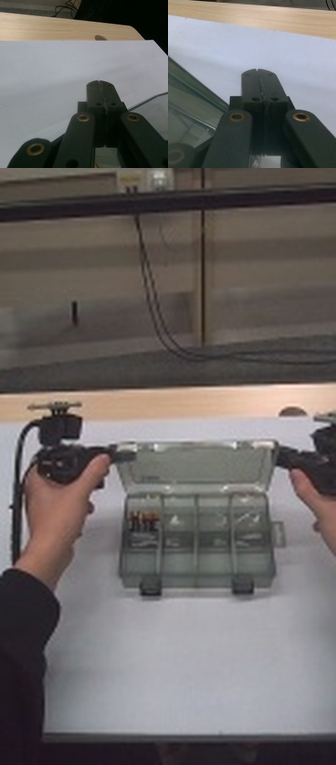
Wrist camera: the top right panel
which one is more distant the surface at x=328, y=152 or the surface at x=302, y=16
surface at x=302, y=16
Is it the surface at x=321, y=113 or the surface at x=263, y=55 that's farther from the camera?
surface at x=263, y=55
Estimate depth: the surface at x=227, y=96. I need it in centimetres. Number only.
24.2
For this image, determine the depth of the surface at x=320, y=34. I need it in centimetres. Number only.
31.9
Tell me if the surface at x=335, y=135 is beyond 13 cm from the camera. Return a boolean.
true
